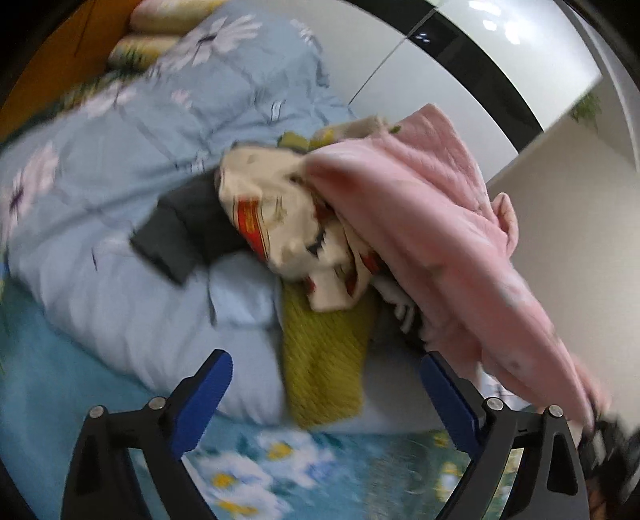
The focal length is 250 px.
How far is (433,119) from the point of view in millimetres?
229

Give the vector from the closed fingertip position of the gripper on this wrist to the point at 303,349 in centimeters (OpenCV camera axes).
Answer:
(-1.9, 3.1, 9.8)

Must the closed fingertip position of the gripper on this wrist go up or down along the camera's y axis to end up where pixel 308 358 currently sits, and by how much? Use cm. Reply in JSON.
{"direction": "down", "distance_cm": 3.9}

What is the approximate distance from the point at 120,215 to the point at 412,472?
52.9cm

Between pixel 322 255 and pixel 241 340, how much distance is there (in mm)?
115

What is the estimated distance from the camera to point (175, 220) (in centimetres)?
21.8

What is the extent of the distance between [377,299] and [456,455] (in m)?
0.38

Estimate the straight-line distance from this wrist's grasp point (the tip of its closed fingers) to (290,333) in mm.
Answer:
106

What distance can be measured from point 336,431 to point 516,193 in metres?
3.22

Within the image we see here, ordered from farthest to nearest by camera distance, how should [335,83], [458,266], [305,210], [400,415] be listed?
[335,83] > [400,415] > [305,210] > [458,266]

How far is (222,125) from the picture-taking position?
38.0 cm

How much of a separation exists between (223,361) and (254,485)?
0.693 ft

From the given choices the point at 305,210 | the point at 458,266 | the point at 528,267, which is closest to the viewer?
the point at 458,266

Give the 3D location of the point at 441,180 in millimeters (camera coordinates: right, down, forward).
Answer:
(138, -117, 247)

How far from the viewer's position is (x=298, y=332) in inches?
9.06

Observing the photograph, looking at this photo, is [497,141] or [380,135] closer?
[380,135]

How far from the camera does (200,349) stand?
0.666 ft

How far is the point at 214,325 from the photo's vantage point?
8.67 inches

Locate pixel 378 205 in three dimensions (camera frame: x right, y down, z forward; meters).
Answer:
(0.049, -0.067, 0.207)

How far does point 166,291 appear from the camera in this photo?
0.21 m

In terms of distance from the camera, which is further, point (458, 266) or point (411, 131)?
point (411, 131)

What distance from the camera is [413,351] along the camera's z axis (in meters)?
0.34

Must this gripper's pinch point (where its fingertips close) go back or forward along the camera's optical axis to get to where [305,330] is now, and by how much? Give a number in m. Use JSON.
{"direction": "forward", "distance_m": 0.101}

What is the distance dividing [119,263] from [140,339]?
79 millimetres

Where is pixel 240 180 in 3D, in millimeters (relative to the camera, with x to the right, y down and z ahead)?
(-74, -89, 197)

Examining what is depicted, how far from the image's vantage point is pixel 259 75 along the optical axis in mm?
382
